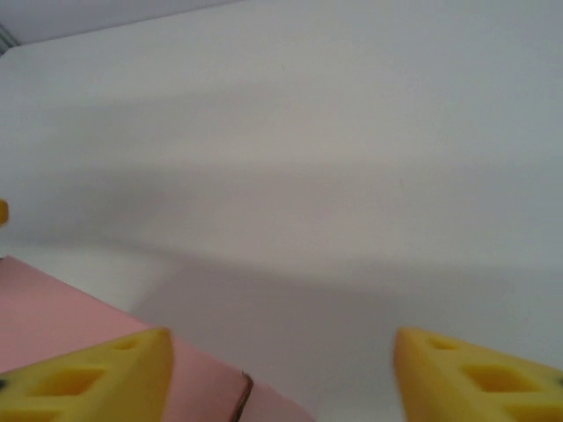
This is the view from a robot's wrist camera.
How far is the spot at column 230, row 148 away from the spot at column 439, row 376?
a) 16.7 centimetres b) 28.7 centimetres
b
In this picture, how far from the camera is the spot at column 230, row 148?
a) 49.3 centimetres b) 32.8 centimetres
b
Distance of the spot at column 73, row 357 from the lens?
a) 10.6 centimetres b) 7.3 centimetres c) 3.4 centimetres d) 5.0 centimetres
b
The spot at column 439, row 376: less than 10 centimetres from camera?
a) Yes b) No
a
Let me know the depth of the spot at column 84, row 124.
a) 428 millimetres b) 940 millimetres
a
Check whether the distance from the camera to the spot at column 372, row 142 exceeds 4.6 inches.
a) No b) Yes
b
